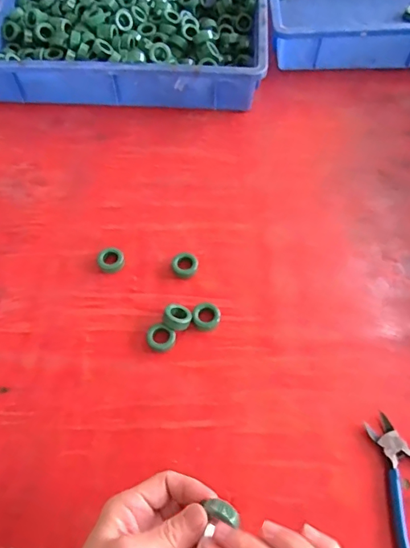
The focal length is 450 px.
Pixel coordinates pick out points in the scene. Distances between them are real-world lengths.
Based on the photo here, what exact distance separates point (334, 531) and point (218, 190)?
40.6 centimetres

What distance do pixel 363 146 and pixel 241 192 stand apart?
203mm

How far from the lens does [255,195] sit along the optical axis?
60.5cm

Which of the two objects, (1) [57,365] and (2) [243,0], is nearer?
(1) [57,365]

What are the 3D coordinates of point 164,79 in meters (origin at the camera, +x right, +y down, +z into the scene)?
(-0.058, -0.279, 0.648)

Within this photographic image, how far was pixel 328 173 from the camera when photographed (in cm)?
62.8

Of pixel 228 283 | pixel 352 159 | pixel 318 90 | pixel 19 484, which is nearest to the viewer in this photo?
pixel 19 484

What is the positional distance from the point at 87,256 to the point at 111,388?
17.3 cm

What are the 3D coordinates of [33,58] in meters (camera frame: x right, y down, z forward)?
(-0.259, -0.325, 0.675)

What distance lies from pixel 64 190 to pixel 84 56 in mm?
218

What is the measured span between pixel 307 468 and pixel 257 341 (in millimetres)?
133

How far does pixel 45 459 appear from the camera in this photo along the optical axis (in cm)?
43.4

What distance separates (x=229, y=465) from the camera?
0.44 m

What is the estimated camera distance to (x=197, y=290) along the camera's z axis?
531 millimetres

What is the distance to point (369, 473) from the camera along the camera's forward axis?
428 millimetres

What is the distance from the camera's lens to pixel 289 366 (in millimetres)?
483

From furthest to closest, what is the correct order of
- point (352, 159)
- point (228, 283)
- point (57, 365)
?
point (352, 159)
point (228, 283)
point (57, 365)

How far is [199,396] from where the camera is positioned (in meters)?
0.46

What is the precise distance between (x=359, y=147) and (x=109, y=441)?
1.692 ft

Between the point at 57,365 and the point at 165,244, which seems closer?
the point at 57,365

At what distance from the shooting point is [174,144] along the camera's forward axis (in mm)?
652

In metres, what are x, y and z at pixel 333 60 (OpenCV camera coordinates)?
(0.204, -0.339, 0.724)

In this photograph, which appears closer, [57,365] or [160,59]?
[57,365]
